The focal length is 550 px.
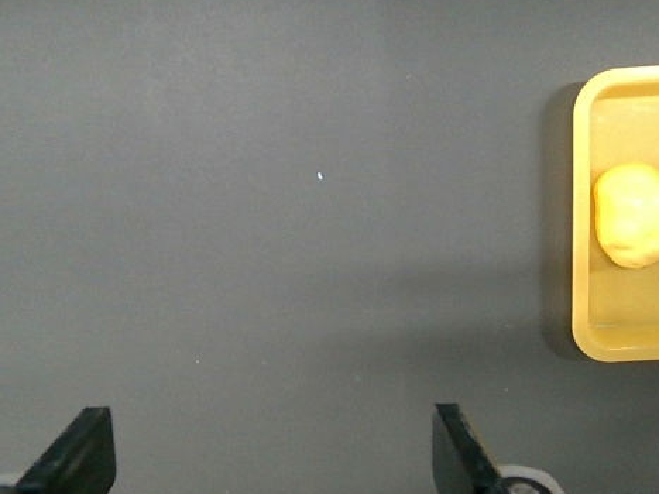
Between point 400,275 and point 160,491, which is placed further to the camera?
point 160,491

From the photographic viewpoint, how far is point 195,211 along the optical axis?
51.5 centimetres

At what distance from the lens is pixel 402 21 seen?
1.597 feet

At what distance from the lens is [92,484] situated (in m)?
0.135

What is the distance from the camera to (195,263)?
1.720 ft

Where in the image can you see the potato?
(635, 213)

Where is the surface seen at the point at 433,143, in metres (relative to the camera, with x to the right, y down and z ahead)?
(0.096, -0.096, 0.506)

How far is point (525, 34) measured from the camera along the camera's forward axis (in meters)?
0.490

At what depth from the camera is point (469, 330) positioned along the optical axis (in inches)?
21.18

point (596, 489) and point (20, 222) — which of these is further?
point (596, 489)

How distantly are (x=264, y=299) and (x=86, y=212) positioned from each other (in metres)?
0.190

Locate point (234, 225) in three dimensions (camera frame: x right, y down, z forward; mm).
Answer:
(-90, -21, 518)

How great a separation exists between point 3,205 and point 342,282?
336 millimetres

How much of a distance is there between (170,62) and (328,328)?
0.290 meters

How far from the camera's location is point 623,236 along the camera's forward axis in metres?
0.474

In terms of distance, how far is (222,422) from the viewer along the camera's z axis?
55.3cm

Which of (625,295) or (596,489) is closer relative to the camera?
(625,295)

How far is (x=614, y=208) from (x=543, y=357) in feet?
0.529
